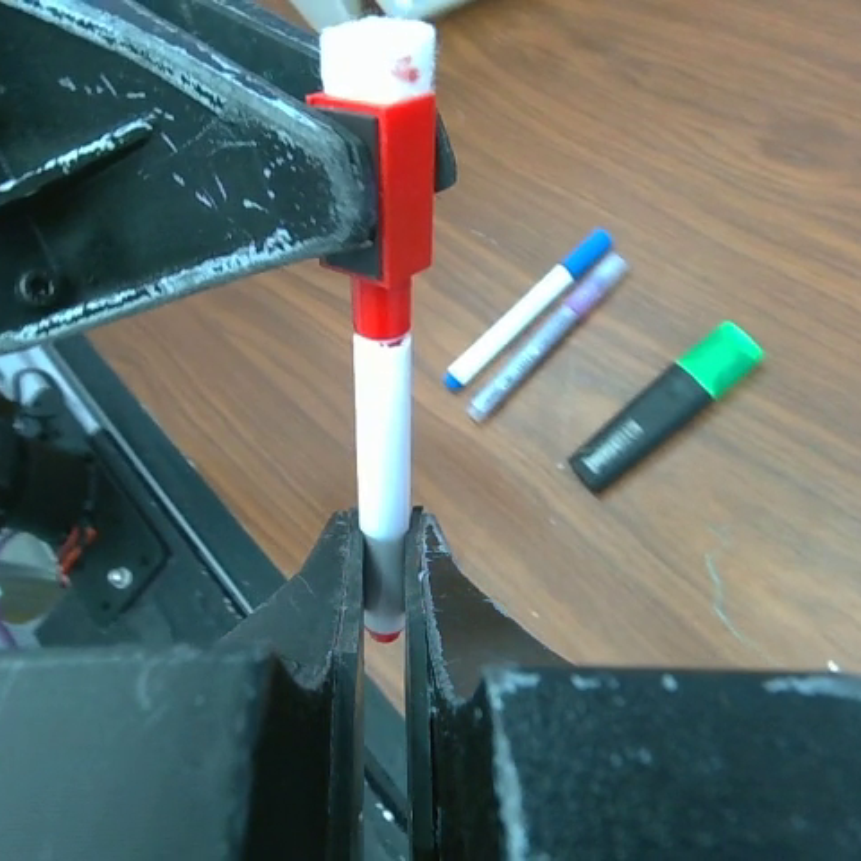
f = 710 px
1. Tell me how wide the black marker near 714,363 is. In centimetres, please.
2.5 centimetres
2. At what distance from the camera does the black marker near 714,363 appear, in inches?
13.4 inches
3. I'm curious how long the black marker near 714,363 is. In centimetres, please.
10.5 centimetres
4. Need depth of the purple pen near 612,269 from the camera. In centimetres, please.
38.6 centimetres
